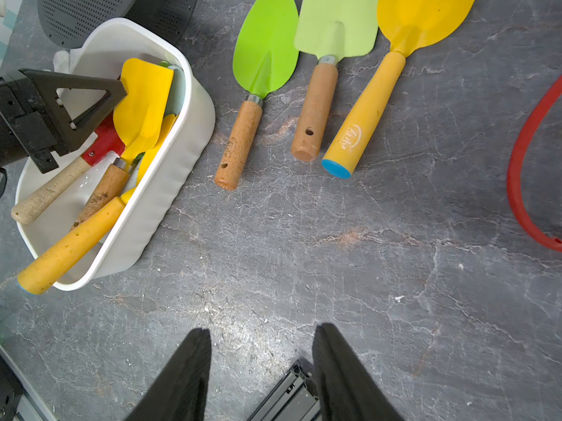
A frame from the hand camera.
What's the sideways direction that gets the gripper clear of the white storage box at <120, 40>?
Options: right | left
Answer: right
On which side of the gripper's jaws does the top yellow shovel at <424, 8> appear in the photo, left or right?
Options: right | left
Answer: right
is the green shovel at <266, 54> left or right of the top yellow shovel at <424, 8> in this picture?
Options: right | left
Answer: left
